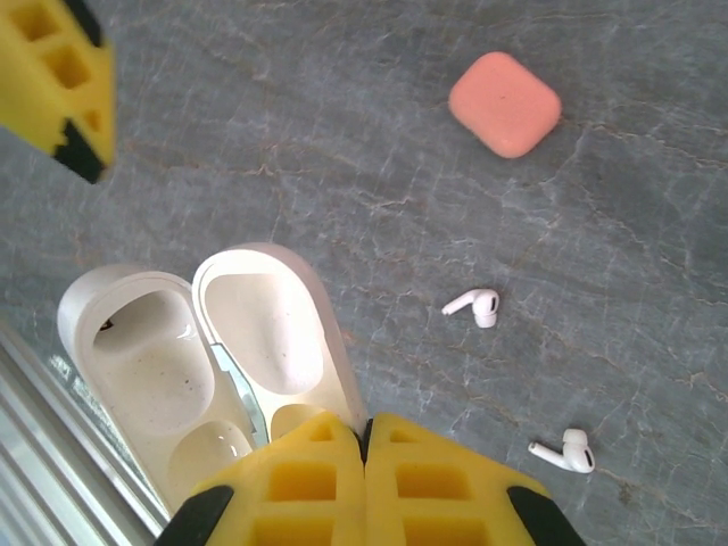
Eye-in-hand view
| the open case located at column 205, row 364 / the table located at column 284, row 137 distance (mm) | 231 |
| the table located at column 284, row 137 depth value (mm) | 309 |
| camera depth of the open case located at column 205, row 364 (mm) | 110 |
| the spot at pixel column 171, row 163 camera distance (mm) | 336 |
